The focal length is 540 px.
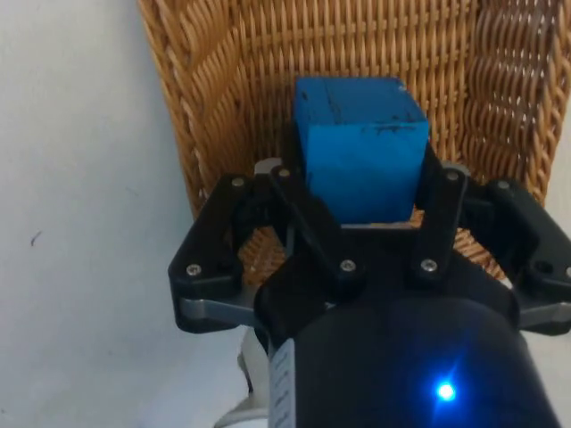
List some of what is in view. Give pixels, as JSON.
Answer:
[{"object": "blue cube", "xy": [359, 144]}]

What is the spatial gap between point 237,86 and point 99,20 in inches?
3.05

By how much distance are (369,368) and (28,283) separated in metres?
0.349

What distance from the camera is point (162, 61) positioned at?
0.237m

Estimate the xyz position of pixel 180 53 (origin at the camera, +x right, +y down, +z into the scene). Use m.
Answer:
(-0.046, -0.074, 0.236)

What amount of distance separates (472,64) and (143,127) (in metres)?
0.190

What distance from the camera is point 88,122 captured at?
1.044 ft

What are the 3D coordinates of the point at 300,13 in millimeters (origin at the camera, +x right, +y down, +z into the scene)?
(6, -106, 275)

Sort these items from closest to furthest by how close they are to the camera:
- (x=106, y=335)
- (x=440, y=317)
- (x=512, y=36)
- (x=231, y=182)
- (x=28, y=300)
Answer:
(x=440, y=317) < (x=231, y=182) < (x=512, y=36) < (x=28, y=300) < (x=106, y=335)

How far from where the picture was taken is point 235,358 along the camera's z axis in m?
0.465

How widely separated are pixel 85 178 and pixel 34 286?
0.107m

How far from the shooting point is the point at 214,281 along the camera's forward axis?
148 mm

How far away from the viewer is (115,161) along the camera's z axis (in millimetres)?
336

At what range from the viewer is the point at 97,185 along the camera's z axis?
345 millimetres

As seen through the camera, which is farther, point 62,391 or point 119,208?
point 62,391

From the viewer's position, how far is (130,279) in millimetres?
398

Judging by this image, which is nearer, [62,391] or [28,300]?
[28,300]

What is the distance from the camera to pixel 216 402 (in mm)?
503
